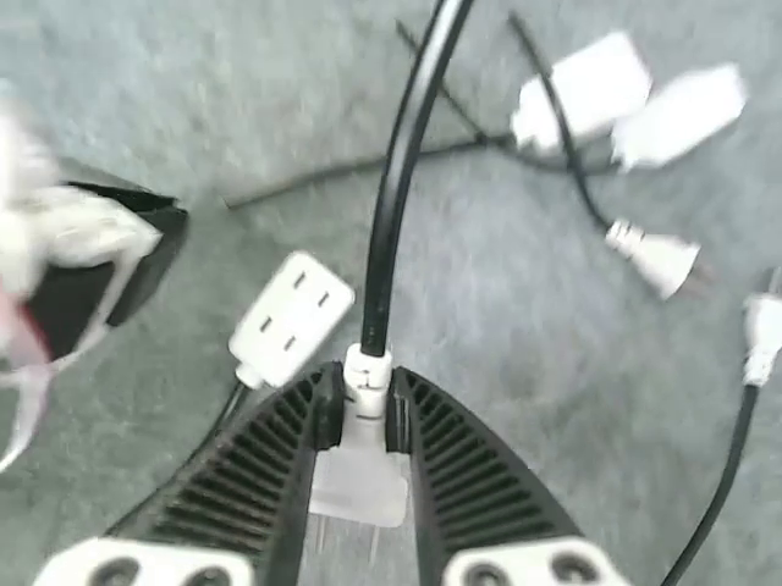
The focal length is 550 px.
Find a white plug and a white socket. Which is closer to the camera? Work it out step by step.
White plug: pixel (358, 470), depth ≈ 13.4 cm
White socket: pixel (290, 321), depth ≈ 21.8 cm
Compare the depths: 13.4 < 21.8
Closer to the camera: white plug
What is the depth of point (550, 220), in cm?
25.7
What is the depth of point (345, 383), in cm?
12.1
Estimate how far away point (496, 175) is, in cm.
25.6
